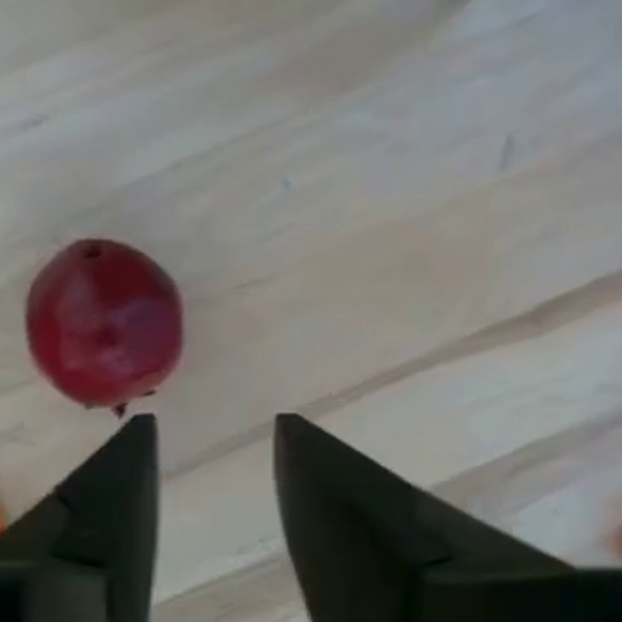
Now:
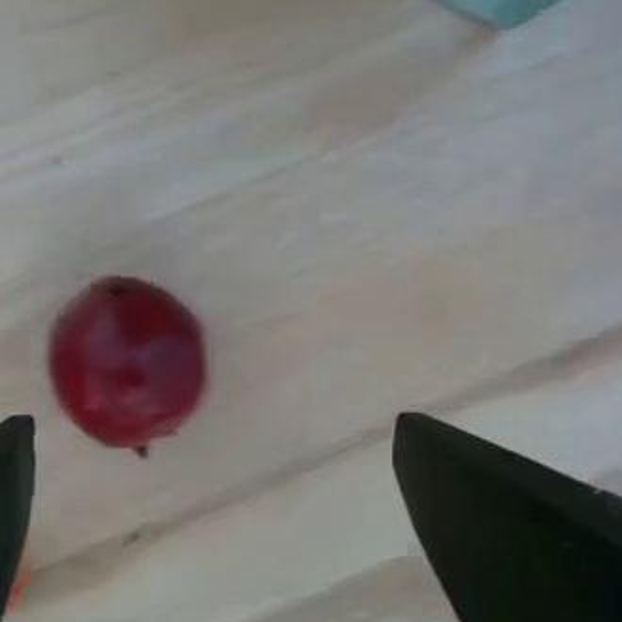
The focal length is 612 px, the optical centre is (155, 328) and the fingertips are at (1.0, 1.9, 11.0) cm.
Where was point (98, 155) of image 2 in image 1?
[75, 117]
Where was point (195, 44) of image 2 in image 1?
[169, 4]
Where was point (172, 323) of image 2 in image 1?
[148, 285]
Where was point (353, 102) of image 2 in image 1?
[329, 63]
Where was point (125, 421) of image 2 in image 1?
[102, 381]
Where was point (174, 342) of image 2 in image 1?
[151, 303]
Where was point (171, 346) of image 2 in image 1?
[147, 308]
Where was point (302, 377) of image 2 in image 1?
[280, 337]
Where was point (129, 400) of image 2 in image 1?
[105, 361]
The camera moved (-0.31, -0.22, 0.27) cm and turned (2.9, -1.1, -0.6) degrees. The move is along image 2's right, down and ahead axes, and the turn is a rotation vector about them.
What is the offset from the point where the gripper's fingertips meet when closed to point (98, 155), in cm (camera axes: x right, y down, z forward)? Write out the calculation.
In image 1: (75, 117)
Lens distortion: small
Corrected for the turn = (75, 117) rotated by (-2.9, 1.1, 0.6) degrees = (90, 151)
Shift in x = 90 - 98 = -8 px, too small to triangulate
Depth by eye: about 19.7 cm
Right of the camera = (x - centre x) * depth / focal length = (98 - 155) * 19.7 / 612 = -1.8 cm
Down from the camera = (y - centre y) * depth / focal length = (155 - 328) * 19.7 / 612 = -5.6 cm
Offset = (right, down, depth) - fingertips = (-1.8, -5.6, 19.7) - (1.0, 1.9, 11.0) = (-2.8, -7.5, 8.7) cm
Would closing now pinch that exact spot? no
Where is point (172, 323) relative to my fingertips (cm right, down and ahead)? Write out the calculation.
In image 1: (148, 285)
Lens distortion: small
Corrected for the turn = (148, 285) rotated by (-2.9, 1.1, 0.6) degrees = (160, 316)
Shift in x = 160 - 172 = -12 px
Pixels from centre = 160 - 155 = 5 px
Depth = (focal length * move right - pixels from centre * move ahead) / shift = (612 * (-0.31) - 5 * 0.27) / (-12) = (-189.72 - 1.35) / (-12) = -191.07 / (-12) = 15.9 cm
Right of the camera = (x - centre x) * depth / focal length = (172 - 155) * 15.9 / 612 = 0.4 cm
Down from the camera = (y - centre y) * depth / focal length = (323 - 328) * 15.9 / 612 = -0.1 cm
Offset = (right, down, depth) - fingertips = (0.4, -0.1, 15.9) - (1.0, 1.9, 11.0) = (-0.6, -2.0, 4.9) cm
Would closing now pinch that exact spot? no
